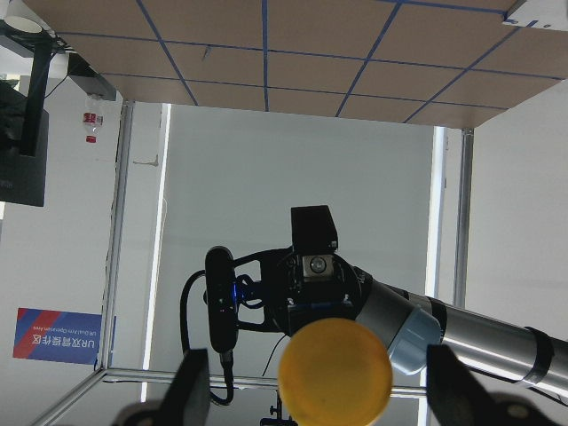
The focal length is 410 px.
Input: Camera-to-pixel (122, 55) range in meters?
Output: 1.02 metres
Input: What's the camera depth reading for pixel (170, 121) in meters?
Output: 2.31 metres
Input: From the camera, how far is pixel (429, 201) in meters?
Output: 2.36 metres
